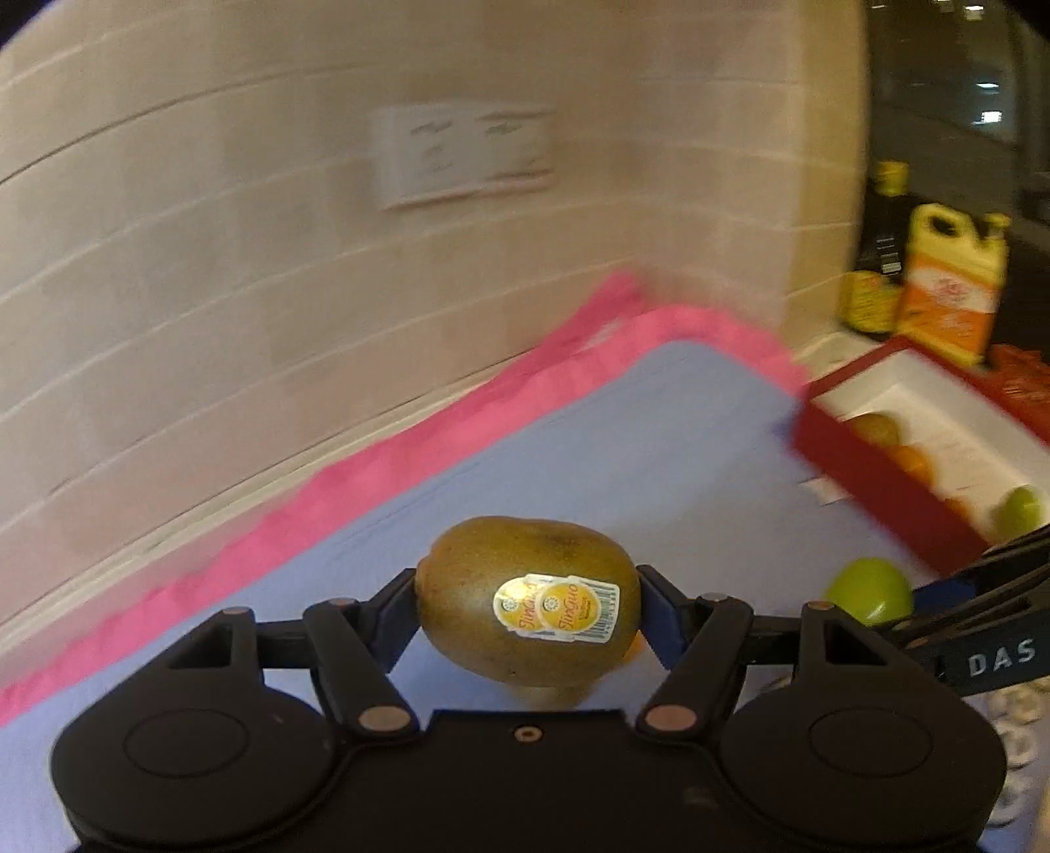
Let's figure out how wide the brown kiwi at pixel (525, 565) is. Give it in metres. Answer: I'd estimate 0.06 metres.
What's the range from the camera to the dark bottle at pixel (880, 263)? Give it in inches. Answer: 20 inches, roughly.
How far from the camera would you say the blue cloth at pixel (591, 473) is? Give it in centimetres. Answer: It's roughly 40 centimetres from the lens.
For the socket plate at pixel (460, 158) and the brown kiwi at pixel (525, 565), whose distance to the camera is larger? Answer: The socket plate, it's more distant.
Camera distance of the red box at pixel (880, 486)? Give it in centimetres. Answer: About 31 centimetres from the camera.
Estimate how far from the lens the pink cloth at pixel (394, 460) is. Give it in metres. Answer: Close to 0.41 metres.
